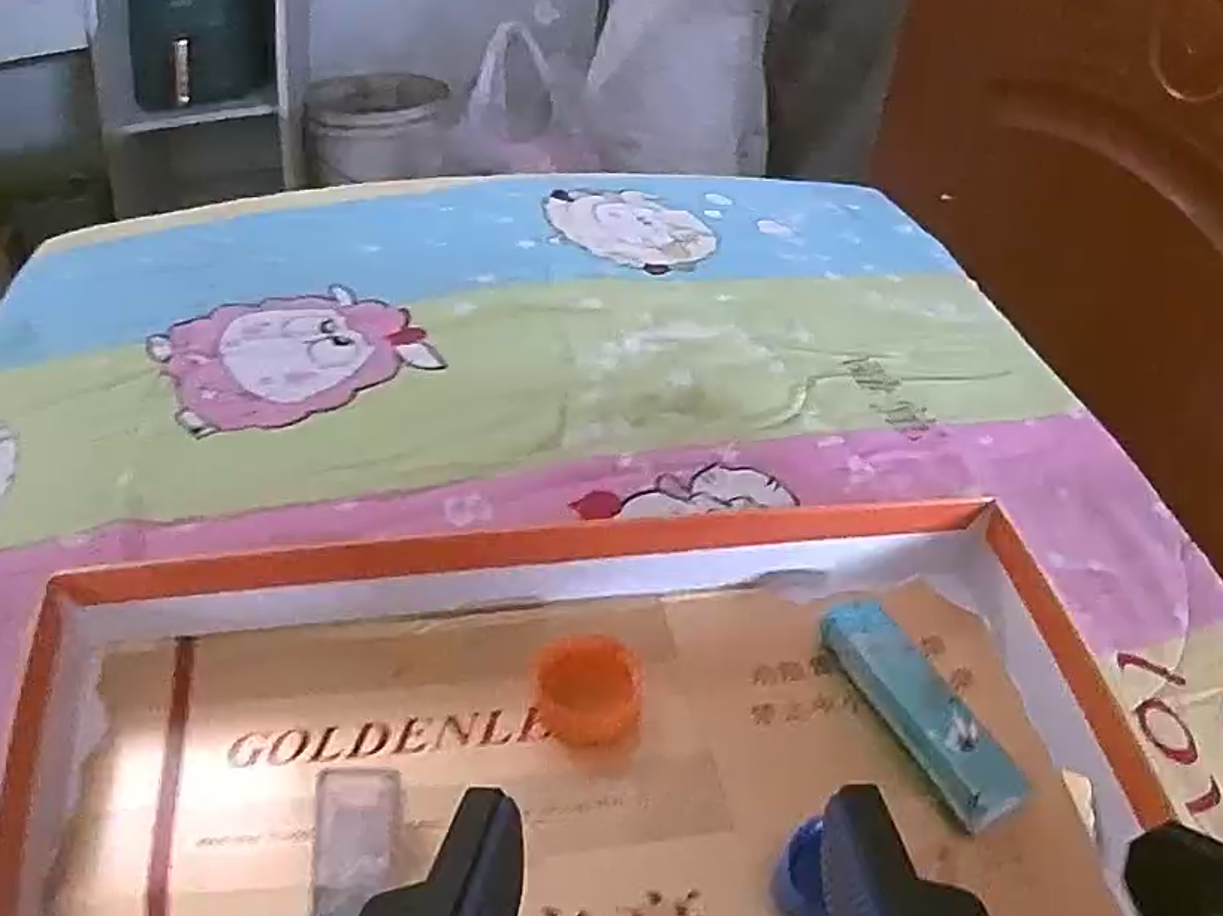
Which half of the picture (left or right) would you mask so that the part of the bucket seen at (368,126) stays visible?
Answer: right
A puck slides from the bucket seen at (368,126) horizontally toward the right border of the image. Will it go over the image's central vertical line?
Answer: yes
